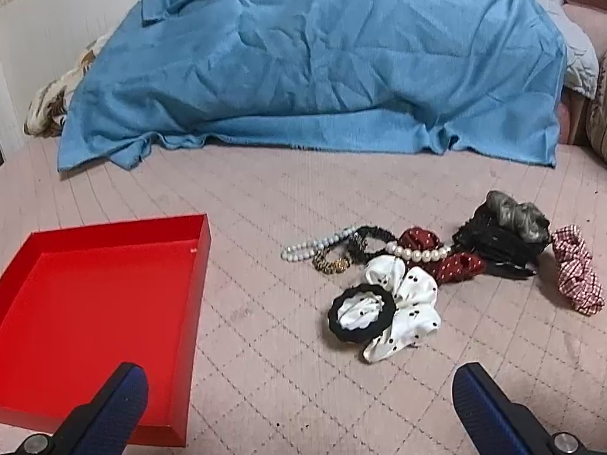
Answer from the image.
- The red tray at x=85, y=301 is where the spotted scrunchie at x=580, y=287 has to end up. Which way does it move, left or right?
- left
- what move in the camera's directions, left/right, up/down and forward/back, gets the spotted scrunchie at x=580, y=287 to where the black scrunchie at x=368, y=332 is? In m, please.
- left: 0.218 metres, then down: 0.025 metres, then back: 0.020 metres
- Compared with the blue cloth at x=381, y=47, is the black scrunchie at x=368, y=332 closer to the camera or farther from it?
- closer
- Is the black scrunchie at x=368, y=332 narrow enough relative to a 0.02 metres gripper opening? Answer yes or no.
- no
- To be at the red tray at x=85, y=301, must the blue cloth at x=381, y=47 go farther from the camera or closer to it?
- closer
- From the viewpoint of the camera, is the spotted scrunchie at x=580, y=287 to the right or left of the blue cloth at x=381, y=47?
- right
